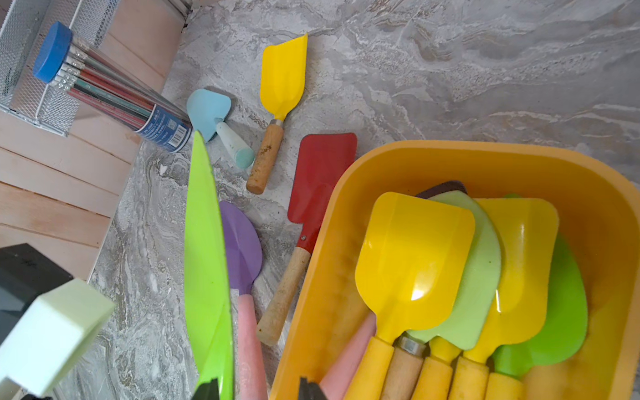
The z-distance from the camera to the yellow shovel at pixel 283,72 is 39 cm.
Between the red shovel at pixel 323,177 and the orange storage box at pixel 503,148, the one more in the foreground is the orange storage box.
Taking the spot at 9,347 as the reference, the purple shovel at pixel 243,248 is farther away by 27 cm.
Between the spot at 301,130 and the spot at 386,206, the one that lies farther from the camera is the spot at 301,130.
